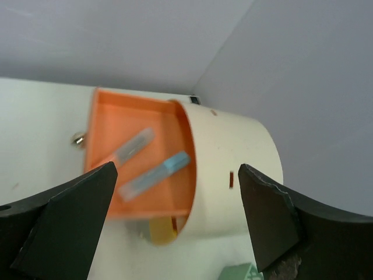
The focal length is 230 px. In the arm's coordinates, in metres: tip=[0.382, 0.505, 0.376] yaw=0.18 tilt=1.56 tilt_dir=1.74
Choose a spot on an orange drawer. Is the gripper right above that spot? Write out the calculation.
Orange drawer: at (134, 117)
Spot straight below the gripper: (90, 263)
Error right in the picture: about -0.010 m (measured in the arm's xy plane; from this camera angle, the point appears right of the landing spot)
Error up in the picture: about 0.174 m
Picture right, in the arm's axes = (cos(yaw), sin(yaw)) = (cos(0.18), sin(0.18)) = (0.984, 0.179)
Picture up, in the arm's axes = (-sin(yaw), cos(yaw)) = (-0.179, 0.984)
Move = error right * picture right + error up * picture up = -0.010 * (0.984, 0.179) + 0.174 * (-0.179, 0.984) = (-0.041, 0.169) m
New position = tip + move = (0.382, 0.505) + (-0.041, 0.169) = (0.341, 0.674) m
Distance to move = sqrt((-0.041)^2 + 0.169^2) = 0.174 m
Lined up (within 0.02 m)? 0.174 >= 0.02, so no
